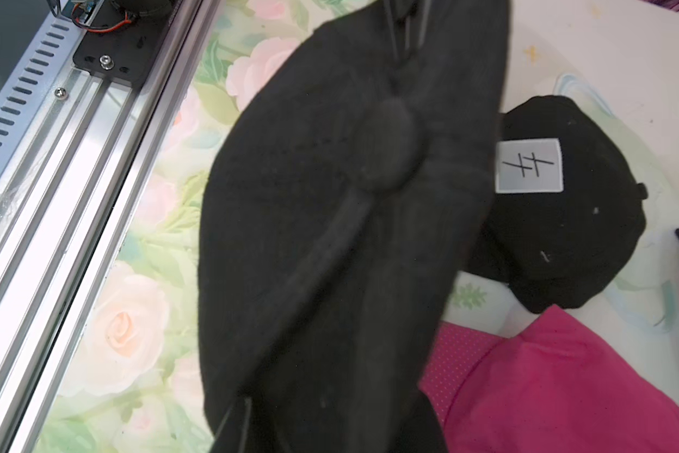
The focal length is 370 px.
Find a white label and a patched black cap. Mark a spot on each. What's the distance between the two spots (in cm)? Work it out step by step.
White label: at (530, 169), depth ≈ 31.1 cm
Patched black cap: at (555, 244), depth ≈ 30.7 cm
Gap in the image plane ≈ 6.2 cm
Depth gap = 31.1 - 30.7 = 0.4 cm
Total distance = √(gap in the image plane² + depth gap²) = √(6.2² + 0.4²) = 6.2 cm
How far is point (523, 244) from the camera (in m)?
0.31
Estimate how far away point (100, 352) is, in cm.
28.5
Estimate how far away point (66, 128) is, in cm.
34.0
